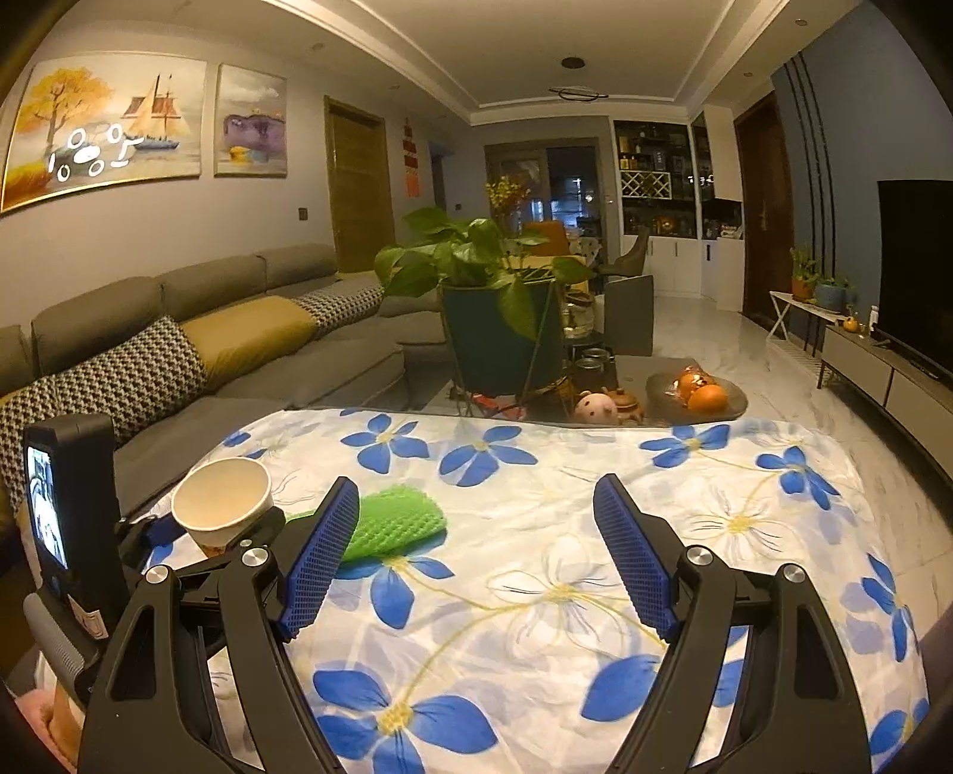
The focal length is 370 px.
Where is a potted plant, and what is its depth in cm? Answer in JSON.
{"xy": [501, 307], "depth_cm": 39.2}
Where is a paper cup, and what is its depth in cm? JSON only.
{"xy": [223, 495], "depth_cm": 18.9}
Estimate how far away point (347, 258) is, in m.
2.620
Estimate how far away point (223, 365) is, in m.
1.129
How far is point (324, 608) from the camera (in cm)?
19.5
